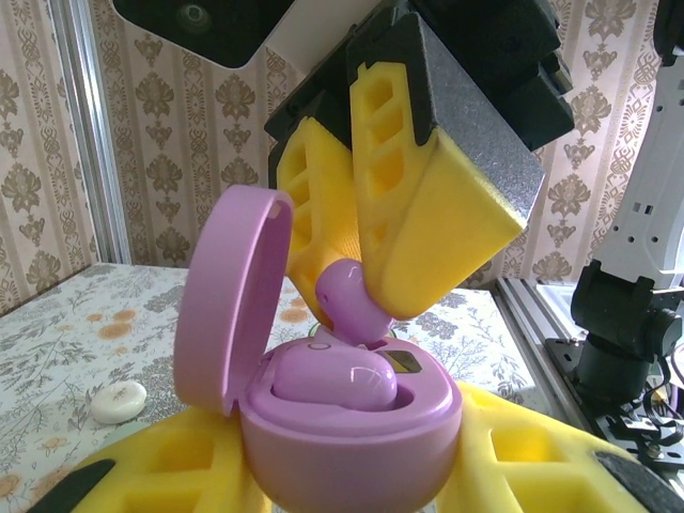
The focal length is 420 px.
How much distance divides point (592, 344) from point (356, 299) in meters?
0.44

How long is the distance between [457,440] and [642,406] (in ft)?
1.54

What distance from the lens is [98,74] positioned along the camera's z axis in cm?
69.2

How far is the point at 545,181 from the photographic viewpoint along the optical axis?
68.5 cm

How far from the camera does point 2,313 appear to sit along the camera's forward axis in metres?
0.59

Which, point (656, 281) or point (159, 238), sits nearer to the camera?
point (656, 281)

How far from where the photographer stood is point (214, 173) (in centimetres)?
73.8

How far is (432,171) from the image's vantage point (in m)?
0.09

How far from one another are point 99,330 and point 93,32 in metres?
0.49

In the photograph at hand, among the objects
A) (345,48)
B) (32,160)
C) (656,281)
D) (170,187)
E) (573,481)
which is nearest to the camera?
(573,481)

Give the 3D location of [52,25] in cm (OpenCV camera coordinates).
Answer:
(-45.7, -36.2, 64.4)

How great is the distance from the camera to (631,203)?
382 mm

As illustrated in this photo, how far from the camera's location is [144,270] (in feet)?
2.39

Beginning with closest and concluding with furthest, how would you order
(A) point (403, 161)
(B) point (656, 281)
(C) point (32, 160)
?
(A) point (403, 161) → (B) point (656, 281) → (C) point (32, 160)

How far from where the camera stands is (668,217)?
35.7 cm

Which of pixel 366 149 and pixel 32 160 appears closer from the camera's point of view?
pixel 366 149

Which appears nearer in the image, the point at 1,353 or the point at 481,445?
the point at 481,445

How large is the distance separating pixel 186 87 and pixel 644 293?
0.70m

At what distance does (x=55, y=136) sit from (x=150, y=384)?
469mm

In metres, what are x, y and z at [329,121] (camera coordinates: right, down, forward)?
(-0.005, -0.042, 0.129)

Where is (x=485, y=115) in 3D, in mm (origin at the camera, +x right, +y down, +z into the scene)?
(36, -36, 106)

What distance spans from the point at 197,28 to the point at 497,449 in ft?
0.45

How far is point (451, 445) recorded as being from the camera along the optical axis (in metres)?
0.07
